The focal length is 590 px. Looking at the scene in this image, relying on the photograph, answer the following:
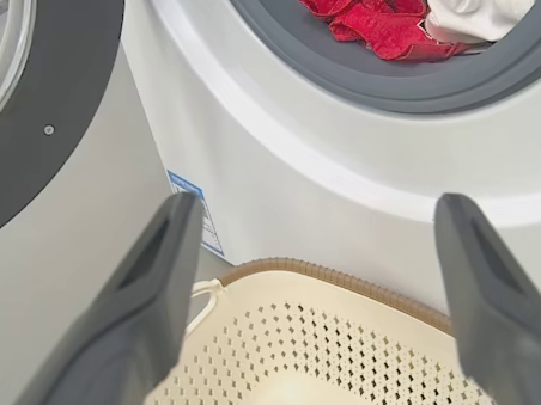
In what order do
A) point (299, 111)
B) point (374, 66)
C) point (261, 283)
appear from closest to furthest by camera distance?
point (374, 66)
point (299, 111)
point (261, 283)

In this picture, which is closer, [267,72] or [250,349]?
[267,72]

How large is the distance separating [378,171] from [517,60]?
152 millimetres

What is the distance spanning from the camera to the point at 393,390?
50.8 centimetres

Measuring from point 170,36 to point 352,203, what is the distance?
209mm

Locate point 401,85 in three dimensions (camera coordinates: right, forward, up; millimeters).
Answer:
(84, 365, 75)

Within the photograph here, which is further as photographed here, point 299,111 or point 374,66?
point 299,111

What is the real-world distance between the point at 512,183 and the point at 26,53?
35.0cm

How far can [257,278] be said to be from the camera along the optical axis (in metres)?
0.52

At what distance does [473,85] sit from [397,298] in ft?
0.64

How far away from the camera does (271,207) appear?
1.756ft

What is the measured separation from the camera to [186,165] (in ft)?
1.99

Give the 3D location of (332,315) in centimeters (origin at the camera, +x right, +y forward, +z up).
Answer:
(5.3, 51.2, -9.5)

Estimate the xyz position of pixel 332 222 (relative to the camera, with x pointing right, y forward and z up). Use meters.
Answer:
(0.050, 0.480, -0.016)

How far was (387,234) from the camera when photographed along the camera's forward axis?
43.5 cm

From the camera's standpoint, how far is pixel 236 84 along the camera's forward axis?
1.603ft

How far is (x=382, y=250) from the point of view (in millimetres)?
450

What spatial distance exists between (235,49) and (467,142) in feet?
0.68

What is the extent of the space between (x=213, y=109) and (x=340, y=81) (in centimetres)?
14.3

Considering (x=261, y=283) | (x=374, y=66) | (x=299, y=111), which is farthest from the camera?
(x=261, y=283)

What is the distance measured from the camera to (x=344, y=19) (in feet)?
1.36

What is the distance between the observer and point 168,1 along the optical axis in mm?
481
